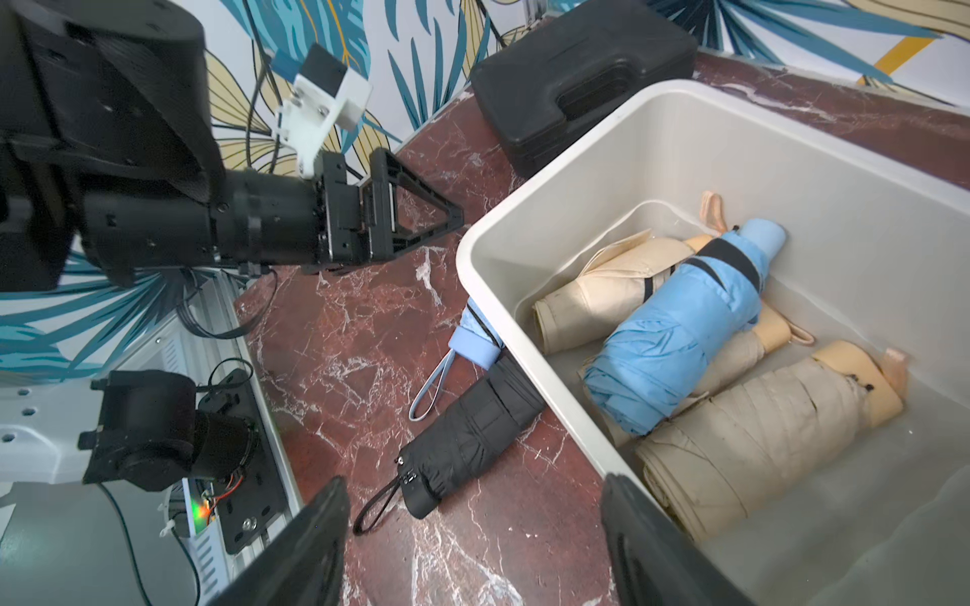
The overall length of the blue umbrella works out to 17.2 cm.
The z-distance from the camera to the blue umbrella is 22.5 cm.
